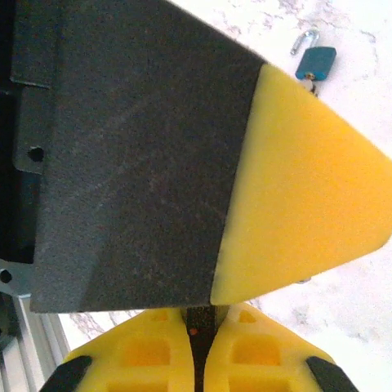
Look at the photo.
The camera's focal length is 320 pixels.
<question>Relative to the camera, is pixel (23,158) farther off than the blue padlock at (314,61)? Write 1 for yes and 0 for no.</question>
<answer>0</answer>
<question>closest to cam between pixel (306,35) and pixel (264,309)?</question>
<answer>Pixel (264,309).</answer>
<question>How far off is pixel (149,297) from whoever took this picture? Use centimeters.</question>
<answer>4.9 centimetres.</answer>
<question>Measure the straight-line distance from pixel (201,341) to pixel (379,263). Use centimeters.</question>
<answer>15.2 centimetres.</answer>
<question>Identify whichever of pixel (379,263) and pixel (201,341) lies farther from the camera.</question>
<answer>Pixel (379,263).</answer>
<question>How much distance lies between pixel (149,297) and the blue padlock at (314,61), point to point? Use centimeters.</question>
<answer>25.5 centimetres.</answer>
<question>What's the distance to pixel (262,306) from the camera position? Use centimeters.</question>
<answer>20.8 centimetres.</answer>
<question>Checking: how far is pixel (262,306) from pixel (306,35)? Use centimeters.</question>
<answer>22.7 centimetres.</answer>
